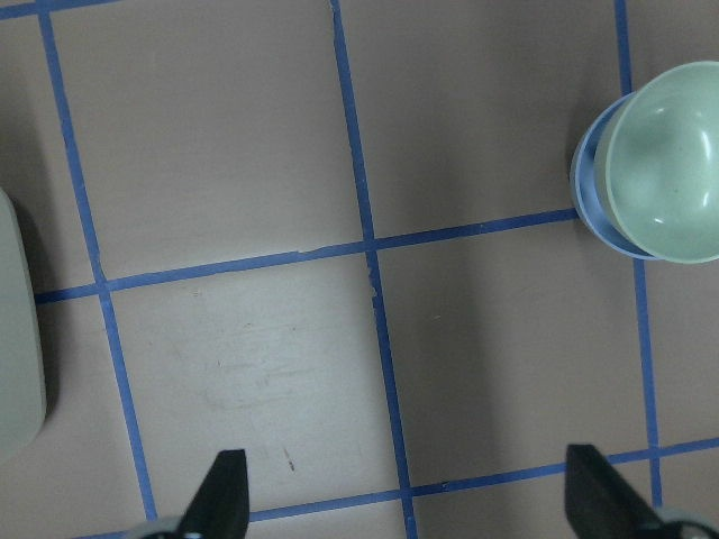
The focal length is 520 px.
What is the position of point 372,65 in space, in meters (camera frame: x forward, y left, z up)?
(0.446, -0.009, 0.176)

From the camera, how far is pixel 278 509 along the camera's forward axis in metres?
0.496

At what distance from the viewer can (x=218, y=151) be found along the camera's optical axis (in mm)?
452

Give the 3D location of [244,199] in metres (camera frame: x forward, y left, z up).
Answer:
(0.458, 0.104, 0.064)

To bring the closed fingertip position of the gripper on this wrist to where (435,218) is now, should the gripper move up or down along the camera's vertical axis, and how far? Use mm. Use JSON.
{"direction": "up", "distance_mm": 105}

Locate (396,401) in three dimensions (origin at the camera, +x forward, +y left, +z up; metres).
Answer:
(0.485, -0.031, -0.121)

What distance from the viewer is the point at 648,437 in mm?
495

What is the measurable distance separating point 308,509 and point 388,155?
1.112 feet

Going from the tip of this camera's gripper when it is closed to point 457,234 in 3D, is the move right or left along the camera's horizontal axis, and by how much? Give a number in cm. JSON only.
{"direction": "right", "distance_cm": 7.3}

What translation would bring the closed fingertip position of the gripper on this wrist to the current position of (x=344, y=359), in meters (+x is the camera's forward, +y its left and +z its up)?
(0.319, 0.029, -0.024)

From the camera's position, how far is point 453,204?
18.22 inches

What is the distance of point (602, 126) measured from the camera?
0.405m

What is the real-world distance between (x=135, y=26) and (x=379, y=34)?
205 mm

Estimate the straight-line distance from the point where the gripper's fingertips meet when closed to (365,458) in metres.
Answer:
0.352

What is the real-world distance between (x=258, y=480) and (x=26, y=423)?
204 millimetres

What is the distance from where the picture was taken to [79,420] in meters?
0.480

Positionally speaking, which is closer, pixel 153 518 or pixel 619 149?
pixel 619 149

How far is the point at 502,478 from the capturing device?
0.498m

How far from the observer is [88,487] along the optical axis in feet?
1.603

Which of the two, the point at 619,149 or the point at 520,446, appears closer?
the point at 619,149

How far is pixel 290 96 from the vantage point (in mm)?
447

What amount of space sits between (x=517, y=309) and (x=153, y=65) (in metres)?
0.383

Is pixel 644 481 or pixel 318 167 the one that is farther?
pixel 644 481

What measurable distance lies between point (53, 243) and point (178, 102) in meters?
0.166

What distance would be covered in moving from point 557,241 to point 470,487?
246 mm
